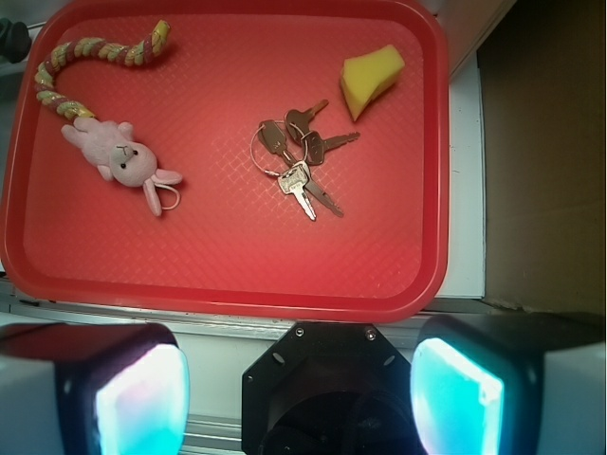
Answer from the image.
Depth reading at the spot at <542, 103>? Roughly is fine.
206 millimetres.

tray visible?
Yes.

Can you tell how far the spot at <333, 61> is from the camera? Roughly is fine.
290 millimetres.

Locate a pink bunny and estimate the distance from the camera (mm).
<118, 156>, 249 millimetres

